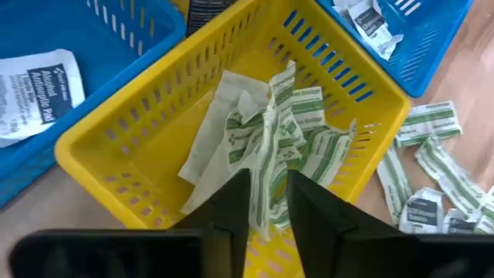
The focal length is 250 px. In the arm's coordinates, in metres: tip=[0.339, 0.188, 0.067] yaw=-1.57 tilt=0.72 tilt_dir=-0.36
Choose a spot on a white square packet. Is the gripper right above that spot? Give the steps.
White square packet: at (40, 91)
Spot straight below the gripper: (263, 187)
Gap right in the image ~ -0.118 m
Gap up in the image ~ 0.053 m
Image right, in the arm's axes = (cos(yaw), sin(yaw)) = (cos(-1.57), sin(-1.57)) = (0.001, -1.000)
Image up, in the arm's axes = (-sin(yaw), cos(yaw)) = (1.000, 0.001)
Move = gap right * image right + gap up * image up = -0.118 * (0.001, -1.000) + 0.053 * (1.000, 0.001) = (0.053, 0.118) m
New position = tip + move = (0.339, 0.188) + (0.053, 0.118) = (0.392, 0.306) m
Length of the move = sqrt(0.053**2 + 0.118**2) = 0.129 m
Lined up (within 0.02 m)? 0.129 >= 0.02, so no
